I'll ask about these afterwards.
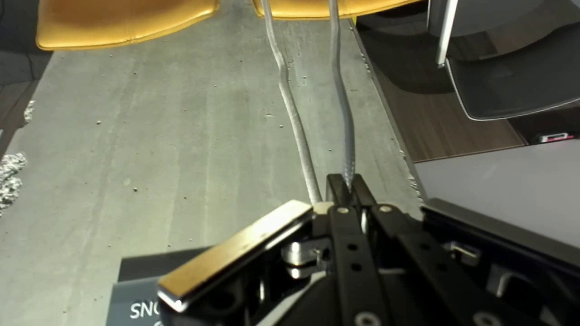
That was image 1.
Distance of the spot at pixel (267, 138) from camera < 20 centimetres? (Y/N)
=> N
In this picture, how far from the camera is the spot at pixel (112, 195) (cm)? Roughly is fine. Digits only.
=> 55
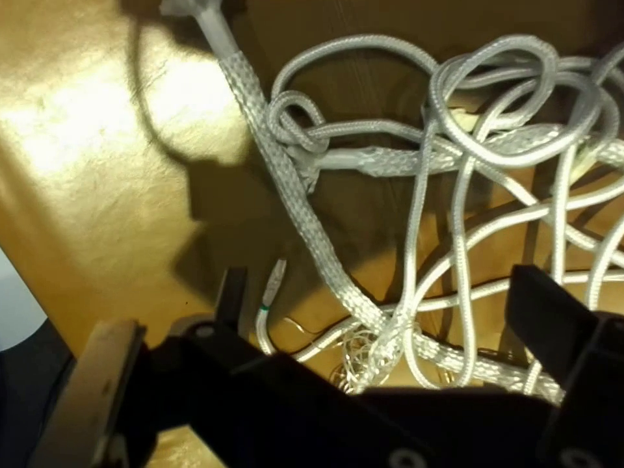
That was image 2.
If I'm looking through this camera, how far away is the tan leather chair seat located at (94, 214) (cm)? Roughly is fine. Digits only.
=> 26
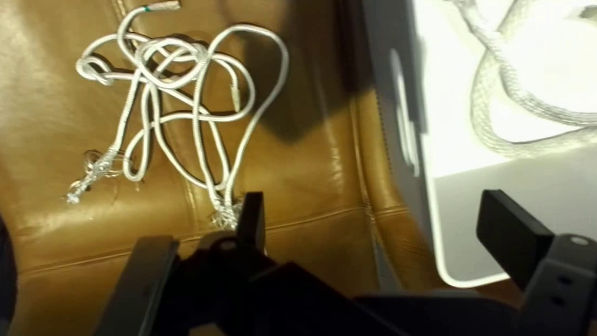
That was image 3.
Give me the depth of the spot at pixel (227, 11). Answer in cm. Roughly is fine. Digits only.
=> 39
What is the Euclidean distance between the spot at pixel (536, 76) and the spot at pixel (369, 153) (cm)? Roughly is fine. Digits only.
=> 19
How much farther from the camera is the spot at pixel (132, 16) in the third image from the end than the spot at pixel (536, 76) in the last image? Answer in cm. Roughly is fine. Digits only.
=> 21
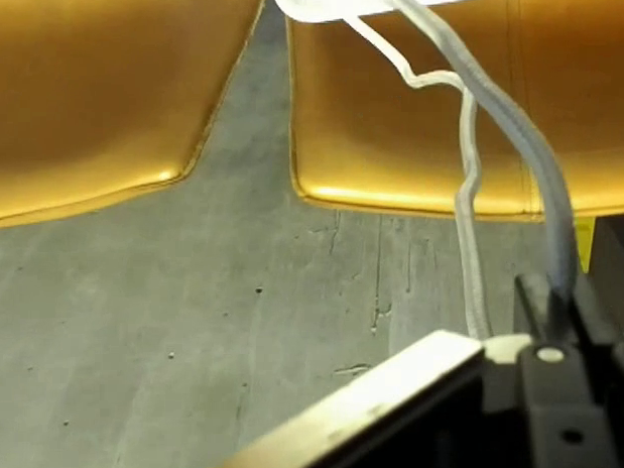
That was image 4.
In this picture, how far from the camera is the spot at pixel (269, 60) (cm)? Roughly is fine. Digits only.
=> 93
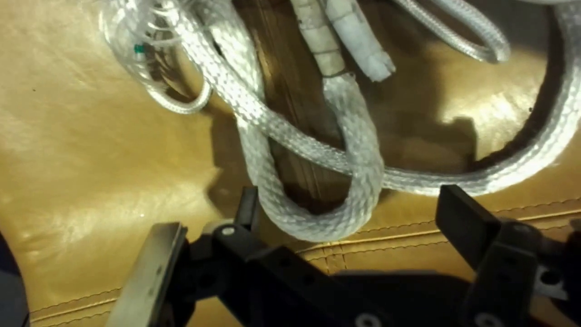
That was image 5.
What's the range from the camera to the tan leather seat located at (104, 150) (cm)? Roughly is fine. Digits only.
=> 20
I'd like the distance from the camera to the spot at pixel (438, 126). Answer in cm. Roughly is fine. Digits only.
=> 19
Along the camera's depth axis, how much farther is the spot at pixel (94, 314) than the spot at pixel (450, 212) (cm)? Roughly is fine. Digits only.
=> 7
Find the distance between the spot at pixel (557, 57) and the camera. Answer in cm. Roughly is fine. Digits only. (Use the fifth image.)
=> 17
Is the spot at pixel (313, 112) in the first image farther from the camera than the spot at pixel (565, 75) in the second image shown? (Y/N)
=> Y
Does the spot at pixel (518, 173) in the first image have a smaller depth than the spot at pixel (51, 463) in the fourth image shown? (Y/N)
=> N
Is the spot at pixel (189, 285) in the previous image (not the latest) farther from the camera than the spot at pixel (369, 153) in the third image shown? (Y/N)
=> Y
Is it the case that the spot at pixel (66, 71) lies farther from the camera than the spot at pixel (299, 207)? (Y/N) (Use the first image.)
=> Y
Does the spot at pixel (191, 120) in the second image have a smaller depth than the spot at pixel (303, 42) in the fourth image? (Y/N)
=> Y
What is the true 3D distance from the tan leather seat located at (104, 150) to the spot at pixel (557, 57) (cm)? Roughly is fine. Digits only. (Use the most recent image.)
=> 25
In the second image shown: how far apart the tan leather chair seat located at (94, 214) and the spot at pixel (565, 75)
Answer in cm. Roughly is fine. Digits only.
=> 25
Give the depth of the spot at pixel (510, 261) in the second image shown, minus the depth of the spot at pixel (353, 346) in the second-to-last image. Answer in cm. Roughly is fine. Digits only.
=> -28
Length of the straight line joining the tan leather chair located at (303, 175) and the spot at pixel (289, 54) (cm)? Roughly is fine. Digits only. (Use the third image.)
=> 14
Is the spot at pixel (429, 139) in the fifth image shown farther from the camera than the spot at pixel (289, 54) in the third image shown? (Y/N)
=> N
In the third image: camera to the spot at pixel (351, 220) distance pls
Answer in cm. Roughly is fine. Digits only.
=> 44
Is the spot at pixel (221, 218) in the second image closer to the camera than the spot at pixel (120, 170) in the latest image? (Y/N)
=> N
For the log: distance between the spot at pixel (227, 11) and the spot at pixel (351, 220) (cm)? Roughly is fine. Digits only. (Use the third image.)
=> 25
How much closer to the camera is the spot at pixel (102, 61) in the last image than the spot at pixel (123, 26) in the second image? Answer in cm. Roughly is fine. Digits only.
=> 4
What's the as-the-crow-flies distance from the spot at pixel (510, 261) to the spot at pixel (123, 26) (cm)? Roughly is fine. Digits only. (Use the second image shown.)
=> 24
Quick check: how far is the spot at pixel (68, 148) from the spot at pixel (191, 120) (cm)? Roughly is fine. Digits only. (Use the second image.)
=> 7
